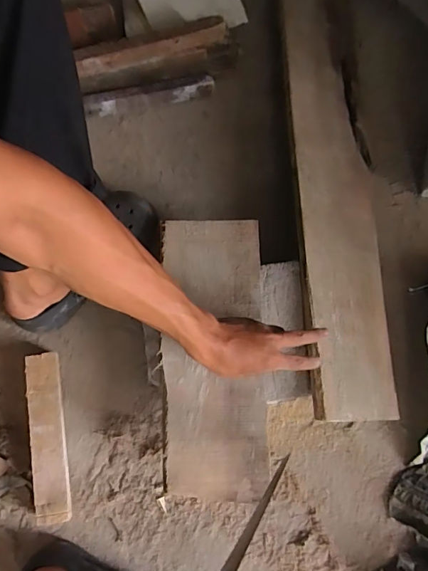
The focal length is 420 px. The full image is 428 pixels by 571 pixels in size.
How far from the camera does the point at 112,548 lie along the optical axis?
0.580 metres

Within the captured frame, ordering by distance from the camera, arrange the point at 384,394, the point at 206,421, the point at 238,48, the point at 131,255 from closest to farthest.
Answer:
1. the point at 131,255
2. the point at 206,421
3. the point at 384,394
4. the point at 238,48

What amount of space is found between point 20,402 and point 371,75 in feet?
2.764

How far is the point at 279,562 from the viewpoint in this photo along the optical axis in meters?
0.583

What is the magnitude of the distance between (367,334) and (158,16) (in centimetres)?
67.2

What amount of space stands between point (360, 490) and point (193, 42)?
0.774 meters

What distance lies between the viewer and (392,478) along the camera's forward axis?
62.1cm

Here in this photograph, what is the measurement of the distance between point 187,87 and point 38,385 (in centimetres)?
55.4

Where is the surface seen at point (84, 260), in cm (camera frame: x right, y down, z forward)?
(-10.2, -1.9, 32.7)

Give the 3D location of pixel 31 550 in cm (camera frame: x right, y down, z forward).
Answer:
(-26.8, 38.9, 57.0)

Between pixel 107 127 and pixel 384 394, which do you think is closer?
pixel 384 394

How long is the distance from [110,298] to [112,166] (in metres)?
0.456

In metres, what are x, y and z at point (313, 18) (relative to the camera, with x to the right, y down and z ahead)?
(0.167, -0.451, 0.765)

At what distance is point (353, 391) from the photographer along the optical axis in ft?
1.965

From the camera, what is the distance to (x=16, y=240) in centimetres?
30.1

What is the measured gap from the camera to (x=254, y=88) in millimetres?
751

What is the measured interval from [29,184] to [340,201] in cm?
53.0

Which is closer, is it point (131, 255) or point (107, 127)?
point (131, 255)

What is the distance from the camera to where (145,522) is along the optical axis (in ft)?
1.938

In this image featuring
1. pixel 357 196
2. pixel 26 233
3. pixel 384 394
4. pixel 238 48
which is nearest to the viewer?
pixel 26 233

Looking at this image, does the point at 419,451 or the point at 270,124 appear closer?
the point at 419,451

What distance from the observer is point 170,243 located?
62.2 centimetres

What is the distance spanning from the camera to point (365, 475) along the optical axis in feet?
2.040
